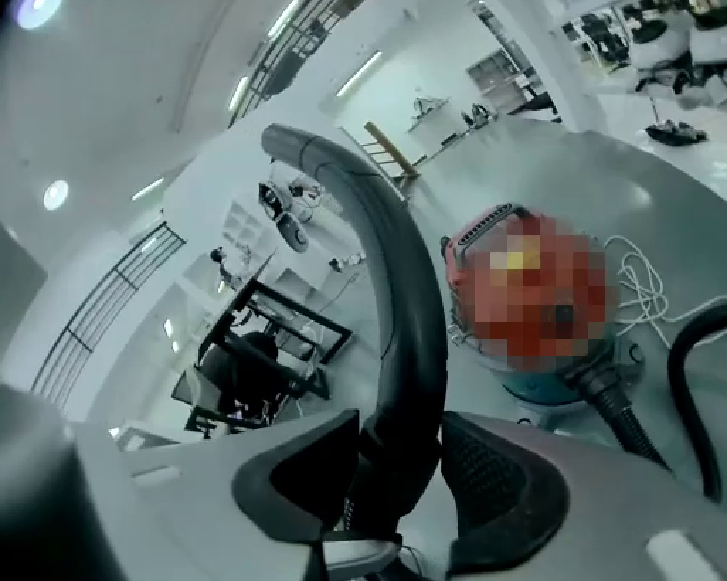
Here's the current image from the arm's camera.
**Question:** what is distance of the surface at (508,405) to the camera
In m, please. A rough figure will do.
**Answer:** About 0.48 metres.

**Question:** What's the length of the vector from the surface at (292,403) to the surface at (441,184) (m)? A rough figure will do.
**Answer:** I get 2.65 metres.

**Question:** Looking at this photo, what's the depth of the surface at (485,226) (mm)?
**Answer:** Its depth is about 293 millimetres.

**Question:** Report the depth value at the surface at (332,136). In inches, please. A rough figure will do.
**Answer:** The depth is 92 inches.

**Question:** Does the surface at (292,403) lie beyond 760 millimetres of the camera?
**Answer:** yes

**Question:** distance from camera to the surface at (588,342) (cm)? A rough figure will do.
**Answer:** About 19 centimetres.

